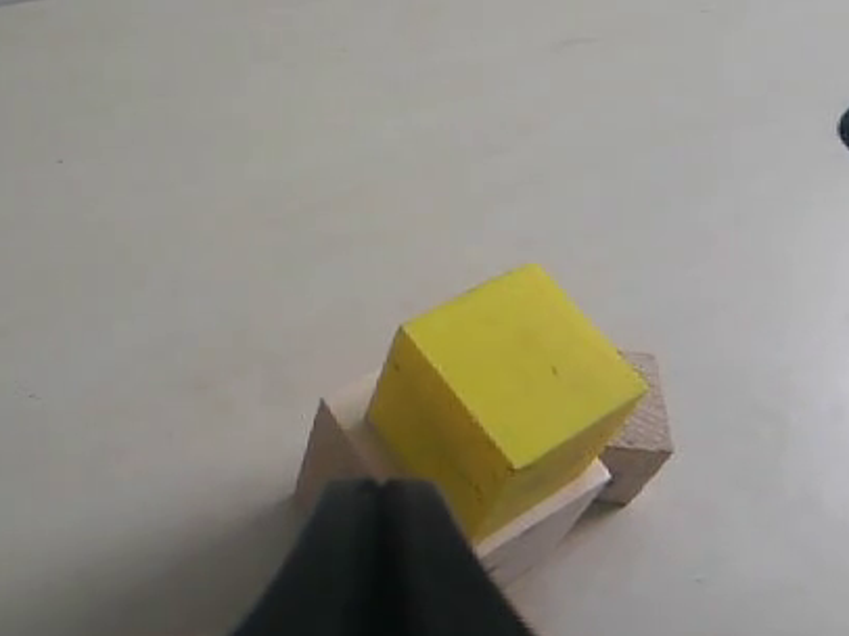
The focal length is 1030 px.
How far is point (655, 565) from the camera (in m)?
0.452
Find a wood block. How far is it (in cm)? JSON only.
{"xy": [636, 455], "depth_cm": 43.0}
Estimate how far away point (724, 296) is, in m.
0.557
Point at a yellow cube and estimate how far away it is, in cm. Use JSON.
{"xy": [500, 394], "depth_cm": 32.1}
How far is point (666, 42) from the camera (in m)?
0.688
